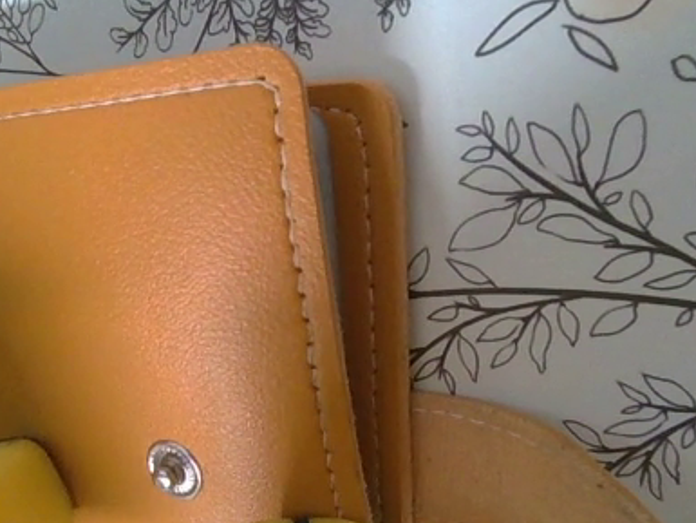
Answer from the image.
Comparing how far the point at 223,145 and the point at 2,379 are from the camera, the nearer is the point at 223,145.
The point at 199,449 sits 4 in from the camera.
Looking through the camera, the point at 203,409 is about 3 in away.
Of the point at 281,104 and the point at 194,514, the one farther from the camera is the point at 194,514.
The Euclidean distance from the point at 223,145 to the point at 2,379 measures 2 in.
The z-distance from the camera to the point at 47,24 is 4 in.
